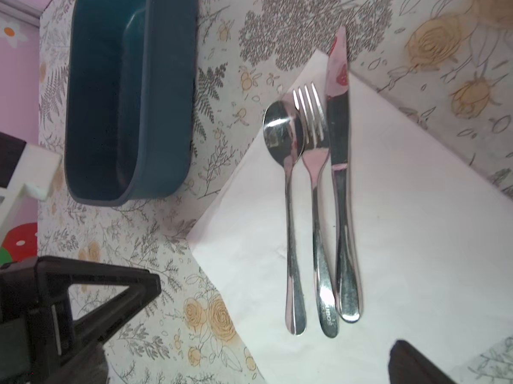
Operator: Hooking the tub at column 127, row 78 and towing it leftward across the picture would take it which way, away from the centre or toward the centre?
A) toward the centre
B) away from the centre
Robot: B
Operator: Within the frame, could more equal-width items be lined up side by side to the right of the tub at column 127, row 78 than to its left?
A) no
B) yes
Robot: B
